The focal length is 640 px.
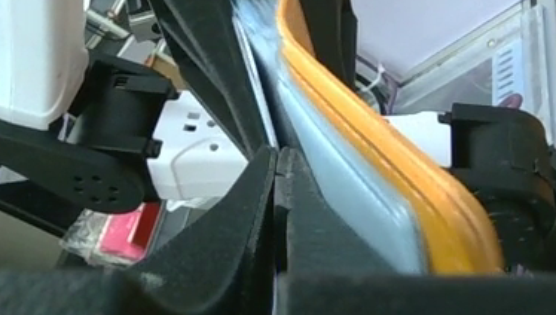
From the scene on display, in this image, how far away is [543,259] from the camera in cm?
42.1

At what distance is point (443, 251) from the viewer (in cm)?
9.8

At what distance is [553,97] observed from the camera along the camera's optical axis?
57.0 centimetres

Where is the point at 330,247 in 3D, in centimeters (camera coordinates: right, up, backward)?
(0.7, -1.2, -8.8)

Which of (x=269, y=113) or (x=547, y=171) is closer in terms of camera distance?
(x=269, y=113)

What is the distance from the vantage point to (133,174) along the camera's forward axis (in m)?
0.425

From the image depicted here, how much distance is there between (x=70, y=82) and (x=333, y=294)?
396mm

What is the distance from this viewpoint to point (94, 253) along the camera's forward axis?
3.595 metres

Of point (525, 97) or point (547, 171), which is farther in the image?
point (525, 97)

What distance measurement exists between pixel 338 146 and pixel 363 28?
2.184ft

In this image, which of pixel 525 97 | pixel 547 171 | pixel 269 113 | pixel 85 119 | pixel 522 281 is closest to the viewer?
pixel 522 281

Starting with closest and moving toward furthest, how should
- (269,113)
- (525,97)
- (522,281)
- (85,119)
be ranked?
(522,281)
(269,113)
(85,119)
(525,97)

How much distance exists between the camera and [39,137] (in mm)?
413

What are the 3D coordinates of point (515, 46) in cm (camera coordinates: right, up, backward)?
(24.9, 11.6, -64.9)

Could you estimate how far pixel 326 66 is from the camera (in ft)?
0.588

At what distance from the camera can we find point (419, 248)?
100 millimetres

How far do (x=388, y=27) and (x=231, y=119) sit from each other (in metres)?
0.579

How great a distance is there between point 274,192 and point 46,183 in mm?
365

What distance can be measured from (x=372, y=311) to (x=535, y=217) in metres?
0.394

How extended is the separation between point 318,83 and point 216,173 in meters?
0.298

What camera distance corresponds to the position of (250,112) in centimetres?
17.4

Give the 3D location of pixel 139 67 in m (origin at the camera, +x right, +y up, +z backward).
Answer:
(-0.097, 0.064, -0.452)

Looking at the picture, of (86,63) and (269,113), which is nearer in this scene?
(269,113)
